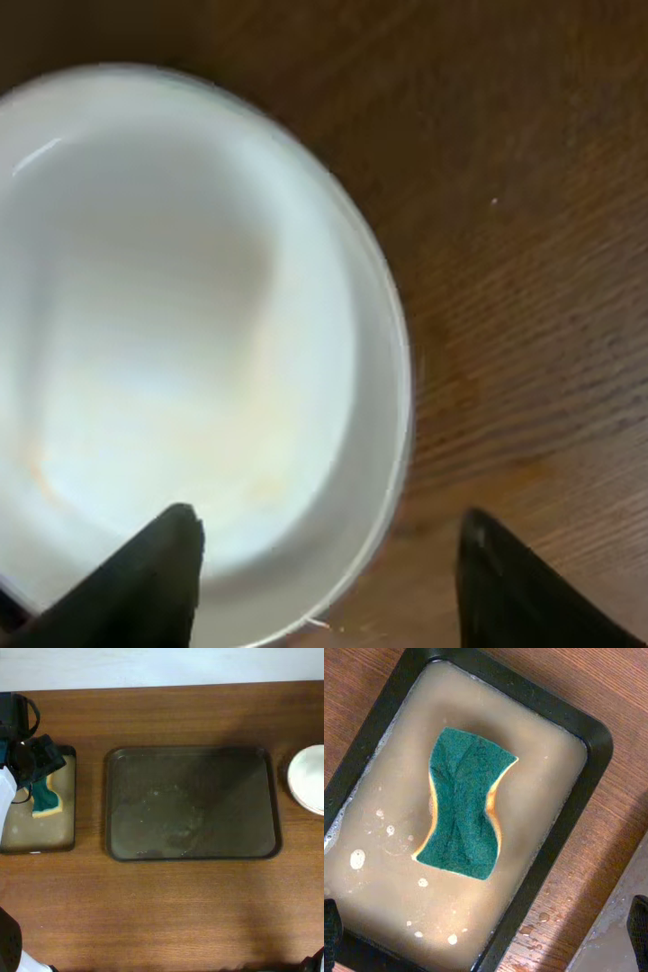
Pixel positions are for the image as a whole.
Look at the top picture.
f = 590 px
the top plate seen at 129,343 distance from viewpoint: 21 centimeters.
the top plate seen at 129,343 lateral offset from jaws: Left 7 centimeters.
